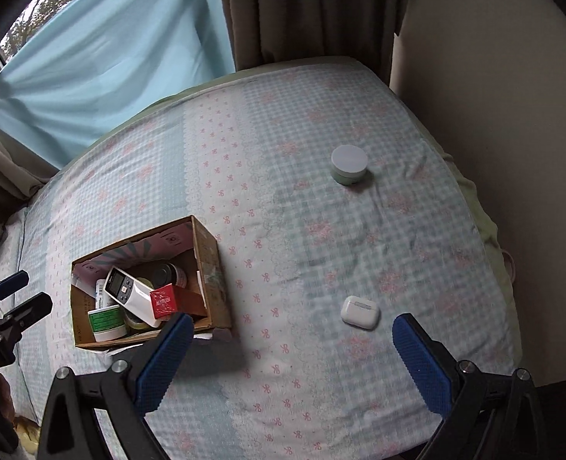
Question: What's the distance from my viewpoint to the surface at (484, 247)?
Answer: 0.334 m.

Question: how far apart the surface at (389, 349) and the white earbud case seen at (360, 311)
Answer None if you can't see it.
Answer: 0.079 m.

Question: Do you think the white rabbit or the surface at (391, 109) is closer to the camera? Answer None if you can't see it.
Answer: None

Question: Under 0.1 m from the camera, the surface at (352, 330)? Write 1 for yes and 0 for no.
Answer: 0

